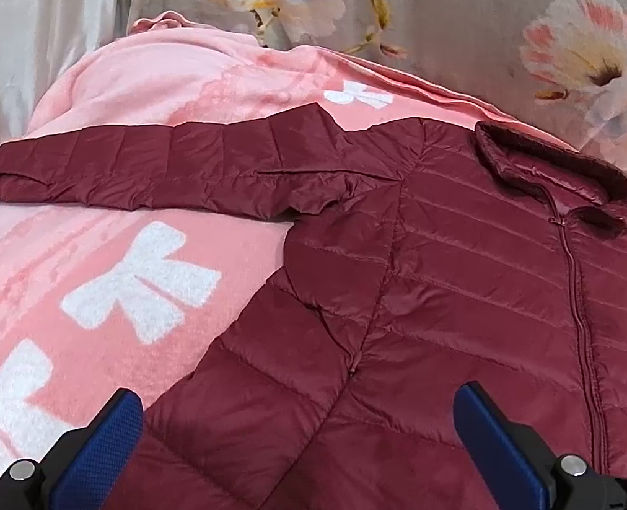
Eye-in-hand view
[request] Looking from the camera, how much further away is the point at (95, 188) than the point at (337, 413)? Measure in cm.
[reply] 15.0
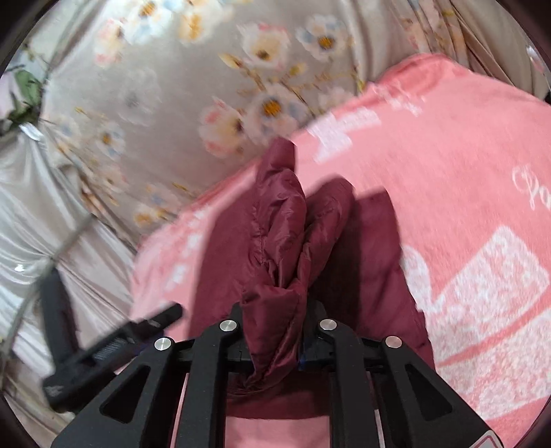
[request] Looking from the camera, how much further away is the point at (135, 150) than the point at (287, 260)? Measure in cm.
[reply] 54.0
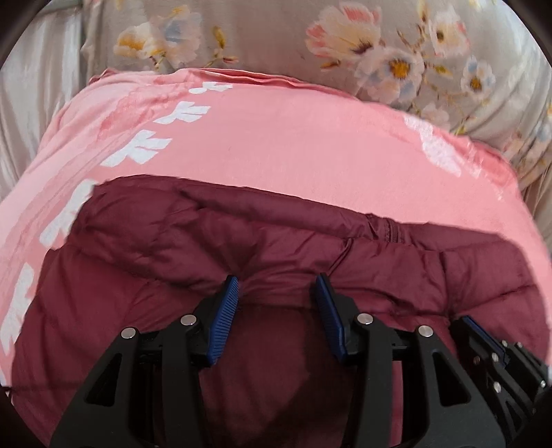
[request] Looking from the camera, how much further away is the point at (116, 175) than the point at (418, 311)? Measure in cm.
[reply] 11.2
